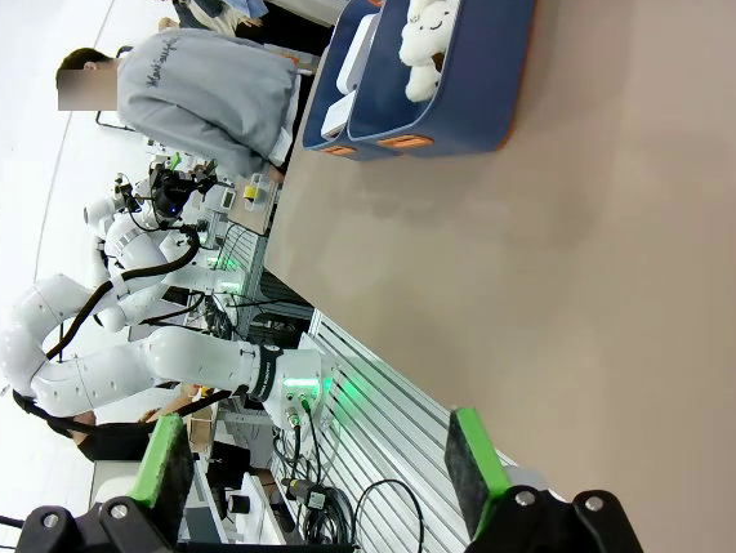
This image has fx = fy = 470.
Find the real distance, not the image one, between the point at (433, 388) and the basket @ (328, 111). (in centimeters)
46.0
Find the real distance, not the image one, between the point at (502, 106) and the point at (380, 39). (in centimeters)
22.4
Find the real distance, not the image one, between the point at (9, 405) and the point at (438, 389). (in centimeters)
558.2
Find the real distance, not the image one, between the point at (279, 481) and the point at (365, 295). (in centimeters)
73.1
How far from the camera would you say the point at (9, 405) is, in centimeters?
400.7
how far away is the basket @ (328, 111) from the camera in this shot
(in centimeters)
70.0
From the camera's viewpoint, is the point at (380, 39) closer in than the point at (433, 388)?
no
